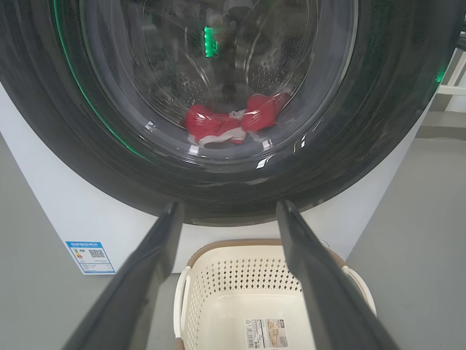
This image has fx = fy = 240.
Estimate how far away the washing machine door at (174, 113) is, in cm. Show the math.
True span ~ 44.2 cm
Opposite edges: (20, 113), (423, 113)
Apparent span = 423 - 20 = 403 px
Distance from the camera = focal length * true span / apparent span = 240 * 44.2 / 403 = 26.3 cm
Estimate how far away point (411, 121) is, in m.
0.267
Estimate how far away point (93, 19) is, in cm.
25.2
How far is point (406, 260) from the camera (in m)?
0.577
